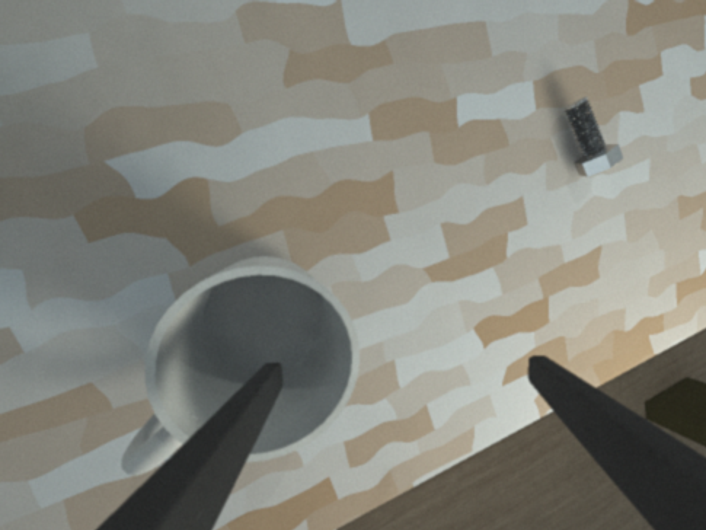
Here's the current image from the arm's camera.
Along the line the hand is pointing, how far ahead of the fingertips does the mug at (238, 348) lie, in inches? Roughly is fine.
2 in from the fingertips.
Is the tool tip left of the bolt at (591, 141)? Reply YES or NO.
YES
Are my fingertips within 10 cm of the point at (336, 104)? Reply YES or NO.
NO
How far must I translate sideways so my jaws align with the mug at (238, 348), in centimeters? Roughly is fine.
9 cm left, approximately.
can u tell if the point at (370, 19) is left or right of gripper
The answer is left.
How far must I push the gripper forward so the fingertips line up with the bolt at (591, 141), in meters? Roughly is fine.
Something like 0.13 m.
